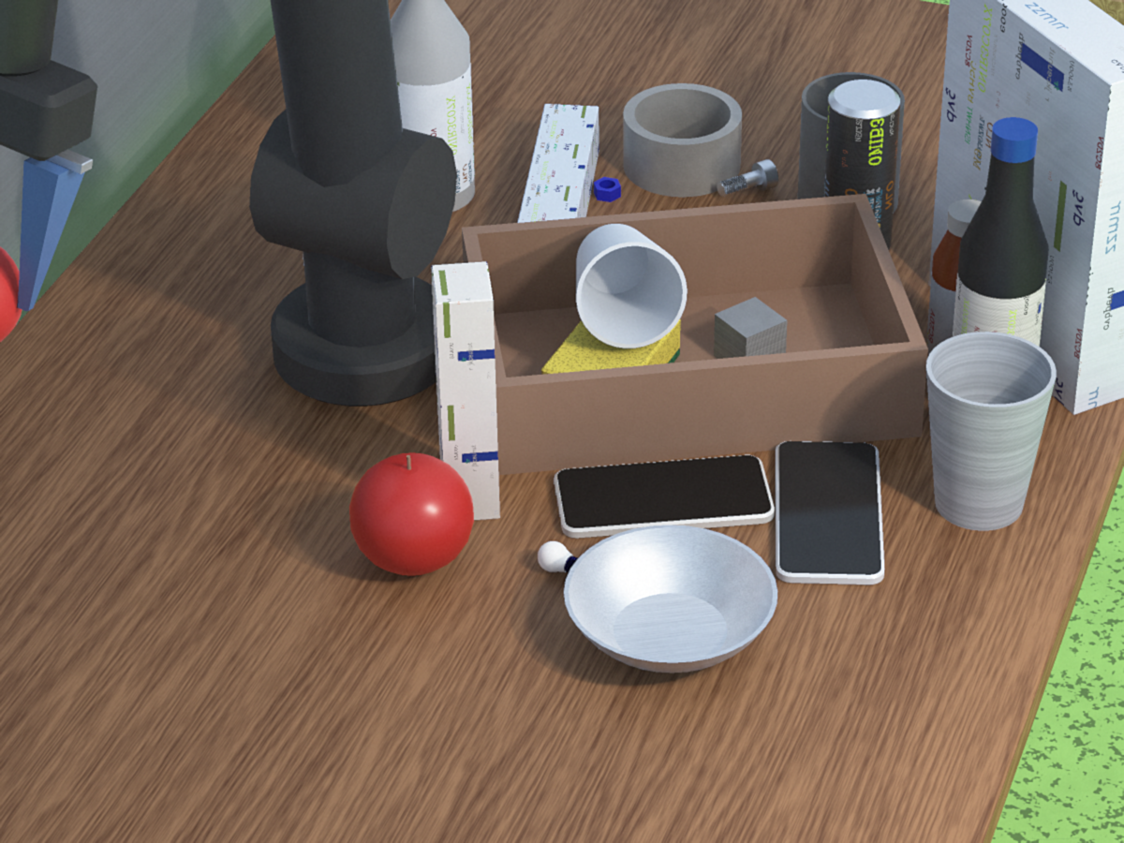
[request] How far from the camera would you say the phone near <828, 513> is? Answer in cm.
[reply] about 200 centimetres
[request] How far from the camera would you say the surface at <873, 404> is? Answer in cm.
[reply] about 206 centimetres
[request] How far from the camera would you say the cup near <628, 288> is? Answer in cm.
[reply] about 216 centimetres
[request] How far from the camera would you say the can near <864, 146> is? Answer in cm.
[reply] about 219 centimetres
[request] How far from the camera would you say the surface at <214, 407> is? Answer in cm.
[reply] about 212 centimetres
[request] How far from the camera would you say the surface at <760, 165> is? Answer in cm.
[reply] about 233 centimetres
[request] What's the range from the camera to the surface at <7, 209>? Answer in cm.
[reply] about 226 centimetres
